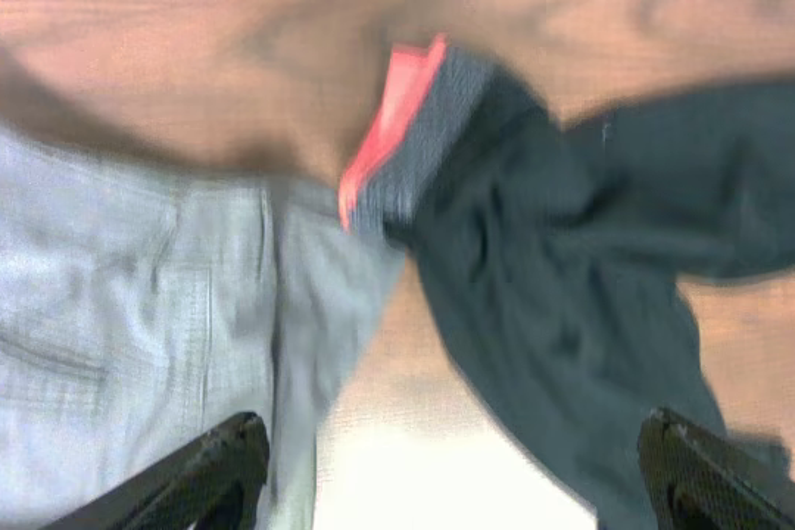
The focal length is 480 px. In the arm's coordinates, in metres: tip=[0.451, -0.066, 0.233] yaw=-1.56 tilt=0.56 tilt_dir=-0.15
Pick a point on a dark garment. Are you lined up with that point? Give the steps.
Dark garment: at (719, 183)
Going straight down, the gripper lands at: (418, 345)
Gap right in the image ≈ 0.226 m
Gap up in the image ≈ 0.124 m
Image right, in the arm's axes = (cos(yaw), sin(yaw)) = (cos(-1.56), sin(-1.56)) = (0.011, -1.000)
Image up, in the arm's axes = (-sin(yaw), cos(yaw)) = (1.000, 0.011)
Move = gap right · image right + gap up · image up = 0.226 · (0.011, -1.000) + 0.124 · (1.000, 0.011) = (0.126, -0.225) m
New position = tip + move = (0.451, -0.066) + (0.126, -0.225) = (0.577, -0.291) m
Length of the move = √(0.126² + (-0.225)²) = 0.258 m
Lined up (within 0.02 m)? 0.258 ≥ 0.02, so no
